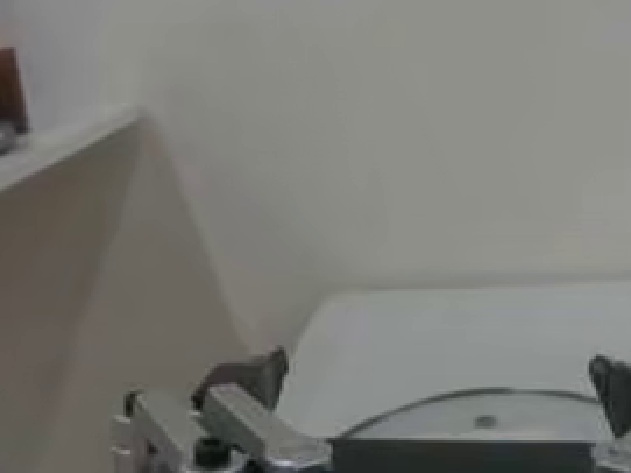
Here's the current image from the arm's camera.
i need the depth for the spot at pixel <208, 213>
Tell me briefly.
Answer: The camera sees the spot at pixel <208, 213> at a depth of 787 millimeters.
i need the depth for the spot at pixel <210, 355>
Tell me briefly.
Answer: The camera sees the spot at pixel <210, 355> at a depth of 855 millimeters.
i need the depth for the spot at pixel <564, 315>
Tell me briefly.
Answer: The camera sees the spot at pixel <564, 315> at a depth of 609 millimeters.
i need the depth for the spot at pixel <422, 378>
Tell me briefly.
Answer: The camera sees the spot at pixel <422, 378> at a depth of 573 millimeters.
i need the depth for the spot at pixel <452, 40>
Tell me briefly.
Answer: The camera sees the spot at pixel <452, 40> at a depth of 638 millimeters.
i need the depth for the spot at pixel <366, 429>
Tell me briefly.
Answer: The camera sees the spot at pixel <366, 429> at a depth of 527 millimeters.
